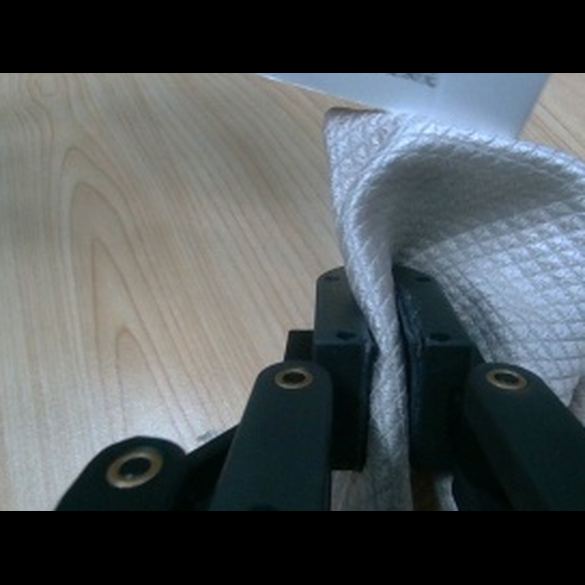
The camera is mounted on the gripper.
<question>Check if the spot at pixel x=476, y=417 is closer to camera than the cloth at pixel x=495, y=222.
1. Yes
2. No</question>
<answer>1. Yes</answer>
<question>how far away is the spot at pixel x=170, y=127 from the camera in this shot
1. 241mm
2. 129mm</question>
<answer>1. 241mm</answer>
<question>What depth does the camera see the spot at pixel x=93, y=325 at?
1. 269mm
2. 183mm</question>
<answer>2. 183mm</answer>
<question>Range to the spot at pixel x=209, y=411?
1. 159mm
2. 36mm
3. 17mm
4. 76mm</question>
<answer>1. 159mm</answer>
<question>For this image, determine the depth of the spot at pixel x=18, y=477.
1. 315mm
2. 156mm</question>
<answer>2. 156mm</answer>
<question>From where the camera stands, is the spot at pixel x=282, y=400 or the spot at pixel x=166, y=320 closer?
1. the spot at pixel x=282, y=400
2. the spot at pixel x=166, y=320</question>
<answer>1. the spot at pixel x=282, y=400</answer>
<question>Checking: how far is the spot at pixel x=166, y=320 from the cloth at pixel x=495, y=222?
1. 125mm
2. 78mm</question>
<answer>1. 125mm</answer>
